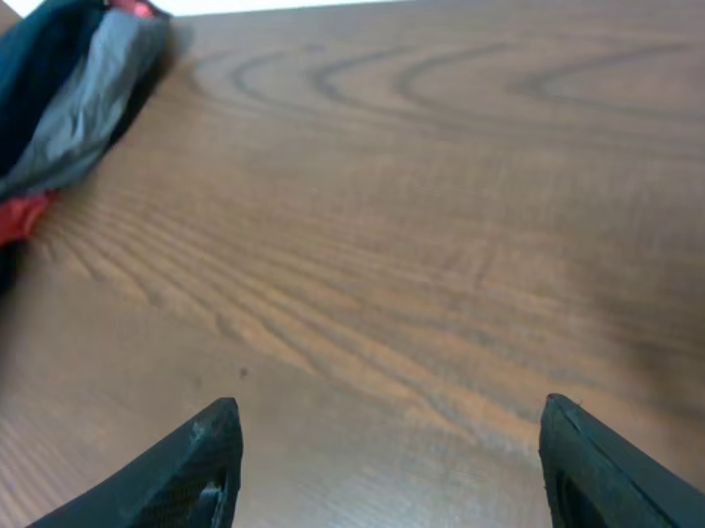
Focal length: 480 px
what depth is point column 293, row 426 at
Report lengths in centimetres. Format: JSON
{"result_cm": 29.6}
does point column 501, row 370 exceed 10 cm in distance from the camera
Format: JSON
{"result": true}
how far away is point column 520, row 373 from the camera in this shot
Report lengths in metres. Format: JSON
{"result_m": 0.251}
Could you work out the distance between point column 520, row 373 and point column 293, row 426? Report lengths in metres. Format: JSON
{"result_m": 0.141}
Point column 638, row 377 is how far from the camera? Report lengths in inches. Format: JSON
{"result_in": 8.9}
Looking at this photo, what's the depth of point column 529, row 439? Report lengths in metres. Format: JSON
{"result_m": 0.235}
